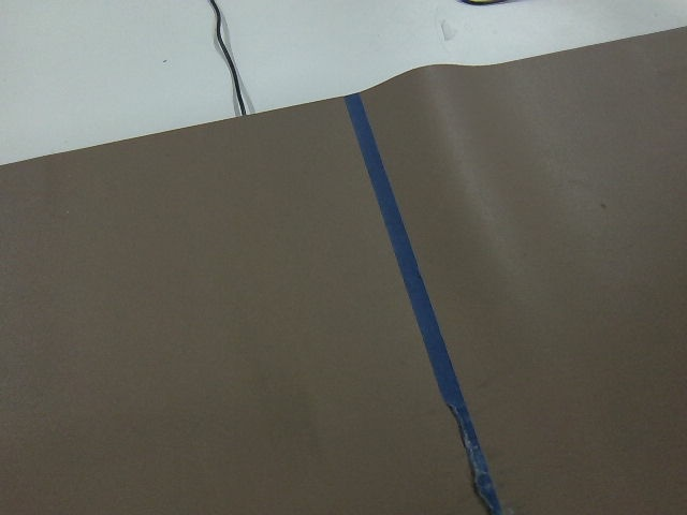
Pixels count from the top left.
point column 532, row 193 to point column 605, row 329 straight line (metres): 0.086
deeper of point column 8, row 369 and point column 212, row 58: point column 212, row 58
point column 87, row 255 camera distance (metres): 0.280
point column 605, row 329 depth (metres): 0.261
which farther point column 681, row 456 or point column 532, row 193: point column 532, row 193
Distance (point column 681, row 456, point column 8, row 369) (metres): 0.336
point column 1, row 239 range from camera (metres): 0.284
